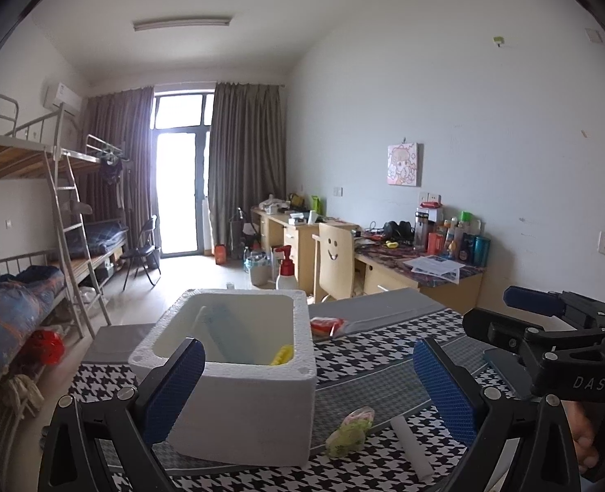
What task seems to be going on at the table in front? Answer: Small items seem to be getting picked up and put into or taken out of an open box.
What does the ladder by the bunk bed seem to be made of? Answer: Metal
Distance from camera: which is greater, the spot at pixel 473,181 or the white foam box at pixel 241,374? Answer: The spot at pixel 473,181.
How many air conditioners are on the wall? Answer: One
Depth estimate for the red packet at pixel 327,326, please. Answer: 50.4 centimeters.
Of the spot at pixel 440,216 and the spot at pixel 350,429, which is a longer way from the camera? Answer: The spot at pixel 440,216.
